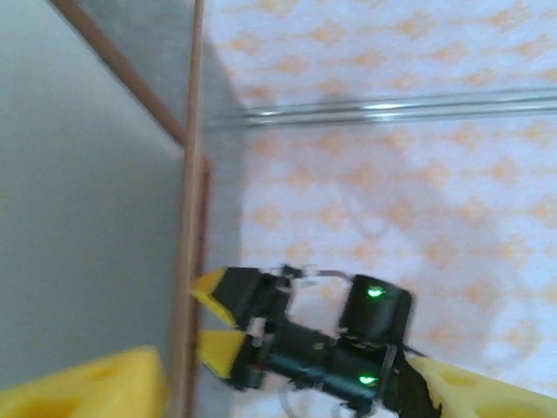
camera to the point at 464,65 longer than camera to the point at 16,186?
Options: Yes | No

Yes

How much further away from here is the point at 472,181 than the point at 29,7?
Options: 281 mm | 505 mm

505 mm

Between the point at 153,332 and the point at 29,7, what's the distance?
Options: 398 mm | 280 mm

280 mm

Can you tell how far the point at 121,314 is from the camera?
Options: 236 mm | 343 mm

343 mm

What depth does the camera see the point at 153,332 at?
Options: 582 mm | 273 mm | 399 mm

399 mm

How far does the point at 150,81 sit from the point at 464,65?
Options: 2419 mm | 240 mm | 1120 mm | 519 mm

519 mm

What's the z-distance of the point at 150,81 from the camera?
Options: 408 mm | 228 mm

408 mm

